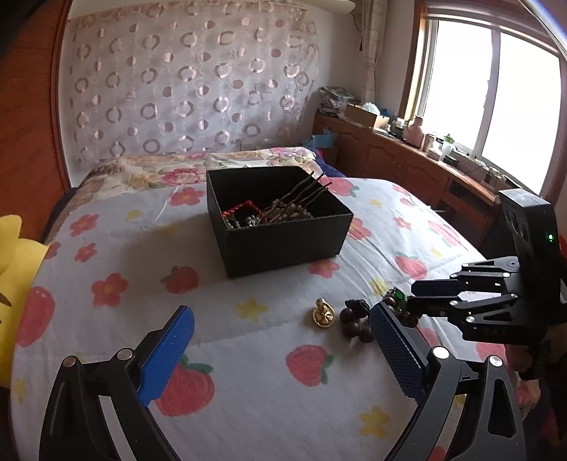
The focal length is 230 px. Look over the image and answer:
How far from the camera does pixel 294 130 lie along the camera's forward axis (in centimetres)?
210.0

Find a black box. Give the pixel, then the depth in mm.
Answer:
[283,247], 204 mm

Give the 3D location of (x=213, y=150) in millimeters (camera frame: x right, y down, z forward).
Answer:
(-647, -747, 1934)

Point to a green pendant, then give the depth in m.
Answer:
(398,297), 0.183 m

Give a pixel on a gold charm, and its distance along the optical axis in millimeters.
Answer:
(323, 317), 176 millimeters

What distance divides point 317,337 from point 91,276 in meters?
0.232

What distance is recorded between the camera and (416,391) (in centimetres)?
5.3

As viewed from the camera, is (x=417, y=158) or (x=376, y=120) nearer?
(x=417, y=158)

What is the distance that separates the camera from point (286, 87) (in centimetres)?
180.8

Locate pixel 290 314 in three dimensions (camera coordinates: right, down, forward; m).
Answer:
(0.006, 0.070, 0.180)

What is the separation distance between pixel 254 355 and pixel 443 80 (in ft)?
7.402

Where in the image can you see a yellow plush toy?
[4,287]

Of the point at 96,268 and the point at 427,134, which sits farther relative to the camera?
the point at 427,134

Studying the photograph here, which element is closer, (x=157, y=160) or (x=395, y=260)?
(x=395, y=260)

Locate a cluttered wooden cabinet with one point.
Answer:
(412, 155)

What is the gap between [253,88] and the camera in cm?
172.6

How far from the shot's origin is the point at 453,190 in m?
1.062

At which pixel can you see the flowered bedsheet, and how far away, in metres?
(246, 398), 0.118 metres

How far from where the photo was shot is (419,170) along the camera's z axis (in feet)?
4.063

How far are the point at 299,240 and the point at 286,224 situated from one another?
0.027 m

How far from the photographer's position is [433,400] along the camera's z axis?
3.9cm

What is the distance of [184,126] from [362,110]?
1503mm

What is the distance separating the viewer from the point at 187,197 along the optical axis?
31.4cm
